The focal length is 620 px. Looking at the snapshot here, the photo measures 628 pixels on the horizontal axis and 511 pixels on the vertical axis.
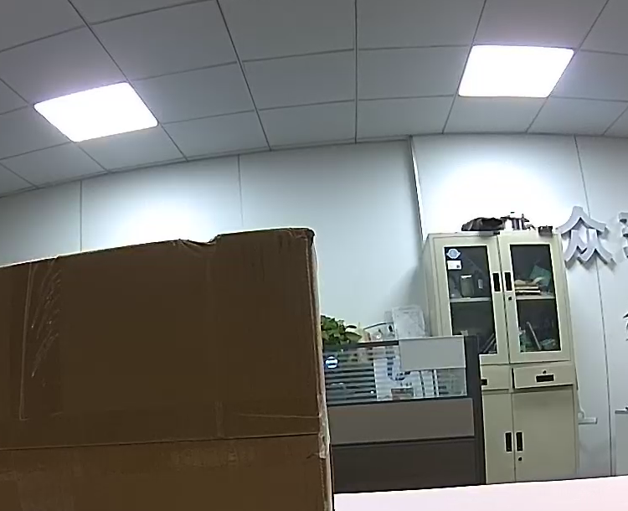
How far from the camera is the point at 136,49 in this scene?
306.7cm

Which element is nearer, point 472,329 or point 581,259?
point 472,329

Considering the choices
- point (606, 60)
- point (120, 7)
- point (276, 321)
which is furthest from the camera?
point (606, 60)

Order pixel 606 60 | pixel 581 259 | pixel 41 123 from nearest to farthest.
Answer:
1. pixel 606 60
2. pixel 41 123
3. pixel 581 259

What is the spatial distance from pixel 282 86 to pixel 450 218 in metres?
1.50

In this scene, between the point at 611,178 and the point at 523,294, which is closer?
the point at 523,294

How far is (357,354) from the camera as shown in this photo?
8.504ft

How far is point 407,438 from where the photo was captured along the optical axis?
2.27 m

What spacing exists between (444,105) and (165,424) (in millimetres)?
3888

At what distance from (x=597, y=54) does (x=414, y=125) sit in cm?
142.0

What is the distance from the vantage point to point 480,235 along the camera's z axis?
3.92 m

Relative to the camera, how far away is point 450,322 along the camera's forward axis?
12.406 feet

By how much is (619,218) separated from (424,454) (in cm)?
292.2

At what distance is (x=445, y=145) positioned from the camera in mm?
4502

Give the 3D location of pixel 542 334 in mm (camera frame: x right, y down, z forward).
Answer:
(1420, 437, 3712)

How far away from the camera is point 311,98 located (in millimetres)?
3873

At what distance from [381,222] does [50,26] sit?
257.0 centimetres

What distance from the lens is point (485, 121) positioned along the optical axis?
13.944ft

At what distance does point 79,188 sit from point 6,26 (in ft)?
7.04

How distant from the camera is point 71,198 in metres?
4.63

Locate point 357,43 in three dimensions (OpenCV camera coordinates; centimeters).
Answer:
(24.2, -115.9, 325.0)

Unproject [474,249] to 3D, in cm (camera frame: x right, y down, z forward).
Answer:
(100.9, -6.8, 390.6)

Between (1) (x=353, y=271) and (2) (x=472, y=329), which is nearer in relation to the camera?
(2) (x=472, y=329)
